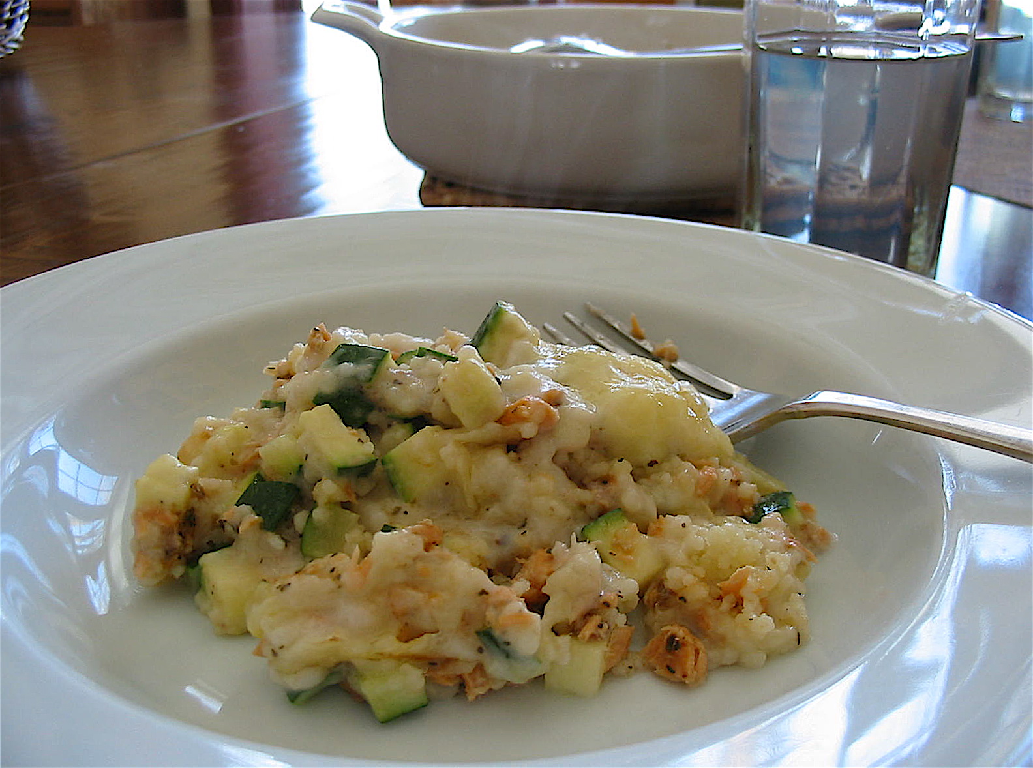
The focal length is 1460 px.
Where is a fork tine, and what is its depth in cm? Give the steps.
Position in the image: (677, 366)
Endpoints: (585, 308), (733, 394)
Span in pixels = √((733 - 585)² + (394 - 308)²) = 171 px
Actual span ≈ 4.4 cm
Depth = focal length × actual span / span in pixels = 1460 × 4.4 / 171 = 37.6 cm
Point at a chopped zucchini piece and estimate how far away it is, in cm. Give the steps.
Position in the image: (226, 589)
Endpoints: (224, 547), (228, 634)
Span in pixels = √((228 - 224)² + (634 - 547)²) = 87 px
Actual span ≈ 1.8 cm
Depth = focal length × actual span / span in pixels = 1460 × 1.8 / 87 = 30.2 cm
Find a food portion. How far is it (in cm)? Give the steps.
Position in the image: (474, 523)
Endpoints: (139, 497), (831, 539)
Span in pixels = √((831 - 139)² + (539 - 497)²) = 693 px
Actual span ≈ 14.7 cm
Depth = focal length × actual span / span in pixels = 1460 × 14.7 / 693 = 31.0 cm
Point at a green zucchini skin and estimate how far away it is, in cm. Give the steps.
Position in the image: (270, 500)
Endpoints: (240, 493), (293, 505)
Span in pixels = √((293 - 240)² + (505 - 493)²) = 54 px
Actual span ≈ 1.1 cm
Depth = focal length × actual span / span in pixels = 1460 × 1.1 / 54 = 29.7 cm
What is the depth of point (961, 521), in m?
0.29
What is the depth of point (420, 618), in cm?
28.1
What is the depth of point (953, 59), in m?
0.42
